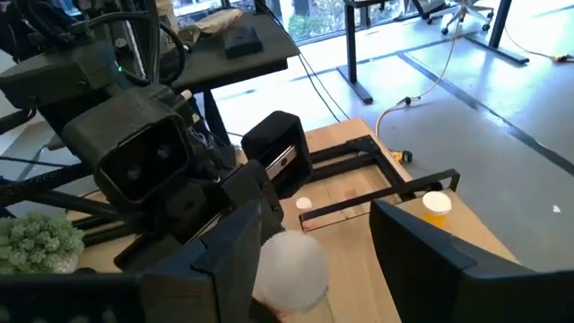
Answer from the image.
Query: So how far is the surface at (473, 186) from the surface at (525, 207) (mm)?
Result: 243 millimetres
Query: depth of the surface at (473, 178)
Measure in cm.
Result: 160.2 centimetres
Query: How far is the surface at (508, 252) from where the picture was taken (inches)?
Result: 11.7 inches
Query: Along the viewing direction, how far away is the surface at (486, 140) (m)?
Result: 1.804 metres
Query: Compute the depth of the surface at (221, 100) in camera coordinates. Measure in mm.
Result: 2754 millimetres
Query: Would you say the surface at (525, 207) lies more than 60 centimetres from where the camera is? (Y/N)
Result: Y
